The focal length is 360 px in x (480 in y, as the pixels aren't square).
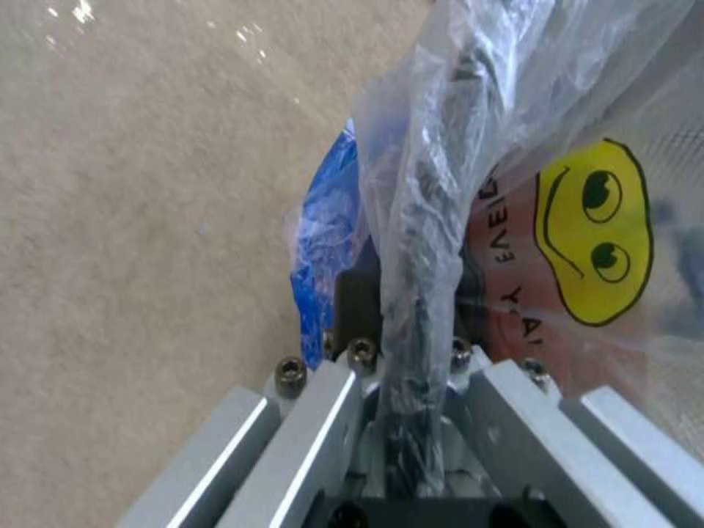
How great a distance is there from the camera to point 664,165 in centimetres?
15.5

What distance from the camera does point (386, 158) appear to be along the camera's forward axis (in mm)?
120

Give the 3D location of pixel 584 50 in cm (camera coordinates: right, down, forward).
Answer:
(7.0, -4.7, 10.7)

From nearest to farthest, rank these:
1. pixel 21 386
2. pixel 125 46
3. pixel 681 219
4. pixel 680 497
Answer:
1. pixel 680 497
2. pixel 681 219
3. pixel 21 386
4. pixel 125 46

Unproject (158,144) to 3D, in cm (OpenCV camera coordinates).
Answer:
(-18.9, -8.7, 35.1)

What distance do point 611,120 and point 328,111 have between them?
1.116 ft

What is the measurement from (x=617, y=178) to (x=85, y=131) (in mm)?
402

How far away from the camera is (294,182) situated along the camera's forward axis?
0.41 m

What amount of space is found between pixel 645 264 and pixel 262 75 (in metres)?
0.38

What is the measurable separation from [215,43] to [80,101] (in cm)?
14.1

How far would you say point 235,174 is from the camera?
381 millimetres

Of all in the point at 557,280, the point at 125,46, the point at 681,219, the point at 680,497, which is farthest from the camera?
the point at 125,46

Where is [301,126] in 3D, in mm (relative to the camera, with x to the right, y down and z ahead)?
(-58, -121, 429)

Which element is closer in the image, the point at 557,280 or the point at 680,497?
the point at 680,497

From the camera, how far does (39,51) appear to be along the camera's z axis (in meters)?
0.32

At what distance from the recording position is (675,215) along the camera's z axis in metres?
0.16

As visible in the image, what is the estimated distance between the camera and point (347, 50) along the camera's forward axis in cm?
48.4

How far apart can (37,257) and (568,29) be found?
373 mm

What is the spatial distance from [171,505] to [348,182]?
0.12 metres

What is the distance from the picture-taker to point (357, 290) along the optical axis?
4.80 inches

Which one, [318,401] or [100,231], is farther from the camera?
[100,231]

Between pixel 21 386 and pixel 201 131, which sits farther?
pixel 201 131

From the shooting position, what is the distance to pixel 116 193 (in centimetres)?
32.6
